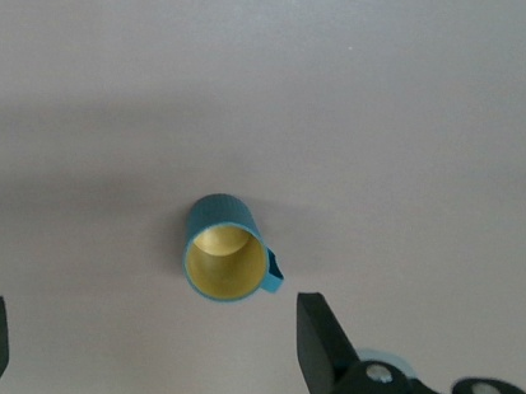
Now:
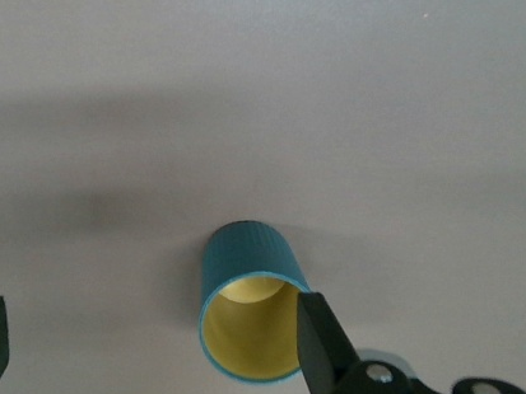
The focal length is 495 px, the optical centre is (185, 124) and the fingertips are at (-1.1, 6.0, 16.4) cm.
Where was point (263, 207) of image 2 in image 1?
[233, 185]
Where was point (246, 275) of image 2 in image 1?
[221, 223]
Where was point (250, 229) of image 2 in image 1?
[222, 199]
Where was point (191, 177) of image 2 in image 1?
[179, 161]
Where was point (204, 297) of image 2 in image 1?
[187, 240]
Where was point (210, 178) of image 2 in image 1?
[193, 162]
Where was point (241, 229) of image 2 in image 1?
[215, 199]
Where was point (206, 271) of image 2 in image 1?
[189, 226]
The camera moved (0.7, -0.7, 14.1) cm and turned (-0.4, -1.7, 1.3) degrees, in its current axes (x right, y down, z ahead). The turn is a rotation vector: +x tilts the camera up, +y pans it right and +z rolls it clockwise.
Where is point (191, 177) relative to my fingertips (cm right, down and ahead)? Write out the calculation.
Match in image 1: (179, 161)
Lens distortion: small
With the camera's turn undone = (179, 161) rotated by (0.4, 1.7, -1.3) degrees = (194, 157)
Disparity in y = 157 - 177 = -20 px
Pixels from centre = 157 - 124 = 33 px
Depth = (focal length * move down - pixels from centre * move ahead) / disparity = (495 * (-0.7) - 33 * 14.1) / (-20) = (-346.5 - 465.3) / (-20) = -811.8 / (-20) = 40.6 cm
Right of the camera = (x - centre x) * depth / focal length = (191 - 185) * 40.6 / 495 = 0.5 cm
Down from the camera = (y - centre y) * depth / focal length = (177 - 124) * 40.6 / 495 = 4.3 cm
From the fingertips = (right, down, depth) - fingertips = (0.5, 4.3, 40.6) - (-1.1, 6.0, 16.4) = (1.6, -1.7, 24.2) cm
Between the fingers? no
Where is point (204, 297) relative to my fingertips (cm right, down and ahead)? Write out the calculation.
Match in image 1: (187, 240)
Lens distortion: small
With the camera's turn undone = (187, 240) rotated by (0.4, 1.7, -1.3) degrees = (204, 236)
Disparity in y = 236 - 297 = -61 px
Pixels from centre = 236 - 124 = 112 px
Depth = (focal length * move down - pixels from centre * move ahead) / disparity = (495 * (-0.7) - 112 * 14.1) / (-61) = (-346.5 - 1579.2) / (-61) = -1925.7 / (-61) = 31.6 cm
Right of the camera = (x - centre x) * depth / focal length = (204 - 185) * 31.6 / 495 = 1.2 cm
Down from the camera = (y - centre y) * depth / focal length = (297 - 124) * 31.6 / 495 = 11.0 cm
From the fingertips = (right, down, depth) - fingertips = (1.2, 11.0, 31.6) - (-1.1, 6.0, 16.4) = (2.3, 5.0, 15.2) cm
Between the fingers? no
